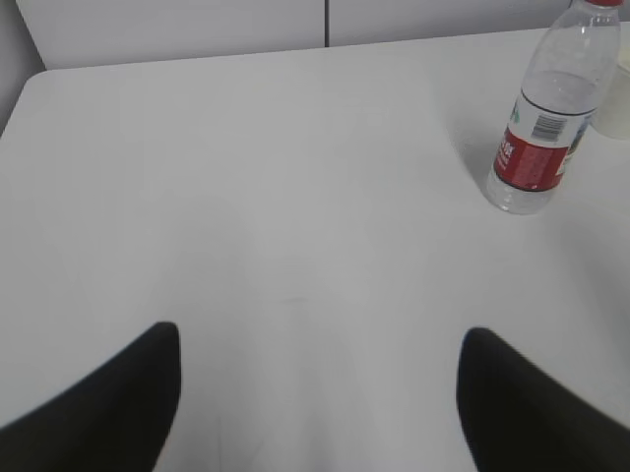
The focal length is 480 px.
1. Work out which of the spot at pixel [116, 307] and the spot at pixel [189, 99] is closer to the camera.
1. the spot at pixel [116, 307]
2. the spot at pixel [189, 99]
1
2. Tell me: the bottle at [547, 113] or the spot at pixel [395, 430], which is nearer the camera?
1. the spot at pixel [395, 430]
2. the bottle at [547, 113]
1
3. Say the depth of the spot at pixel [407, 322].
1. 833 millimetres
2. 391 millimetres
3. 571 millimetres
2
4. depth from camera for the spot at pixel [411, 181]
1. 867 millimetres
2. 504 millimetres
2
